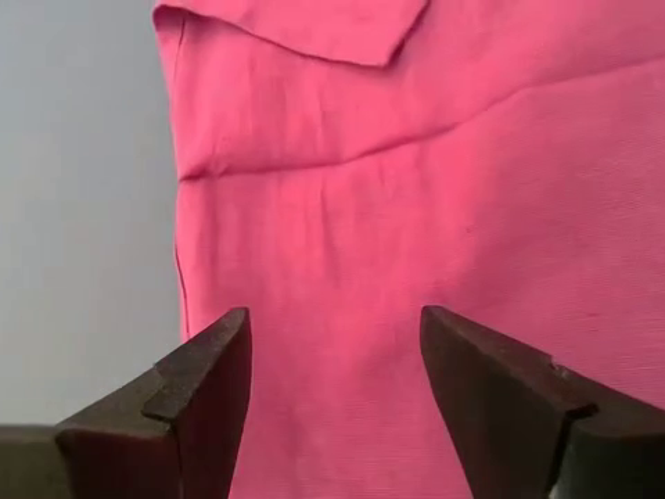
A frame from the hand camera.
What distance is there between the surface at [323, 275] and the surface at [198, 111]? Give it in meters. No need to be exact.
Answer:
Looks like 0.09 metres.
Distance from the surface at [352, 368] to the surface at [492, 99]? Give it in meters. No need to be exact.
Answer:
Looks like 0.10 metres.
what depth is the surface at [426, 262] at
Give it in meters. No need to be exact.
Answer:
That's 0.15 metres.
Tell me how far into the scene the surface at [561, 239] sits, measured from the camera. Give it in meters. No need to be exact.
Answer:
Roughly 0.13 metres from the viewpoint.
